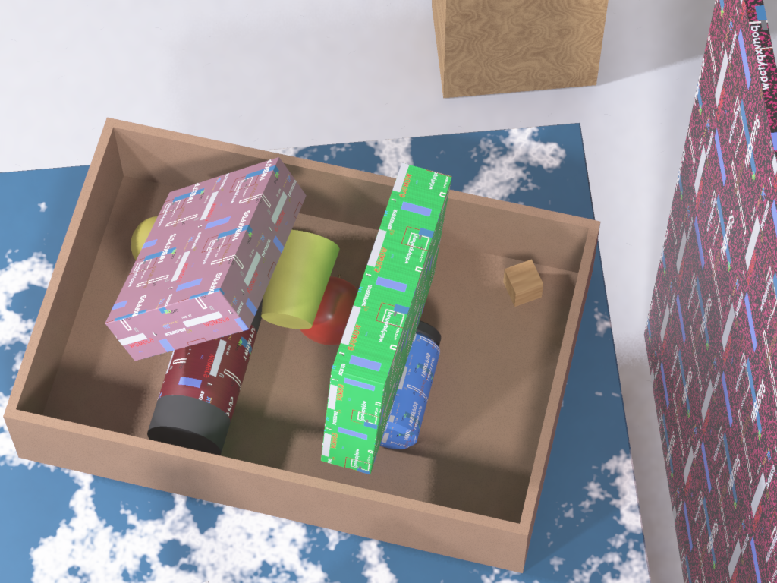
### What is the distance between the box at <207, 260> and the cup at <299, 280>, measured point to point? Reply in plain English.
About 0.13 meters.

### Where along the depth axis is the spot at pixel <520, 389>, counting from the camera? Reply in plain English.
Approximately 2.74 meters.

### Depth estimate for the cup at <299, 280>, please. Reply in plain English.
The depth is 2.65 meters.

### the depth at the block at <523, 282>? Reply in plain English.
Somewhere near 2.77 meters.

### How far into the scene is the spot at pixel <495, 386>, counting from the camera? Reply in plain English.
The depth is 2.74 meters.

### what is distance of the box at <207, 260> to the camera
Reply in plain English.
The depth is 2.57 meters.

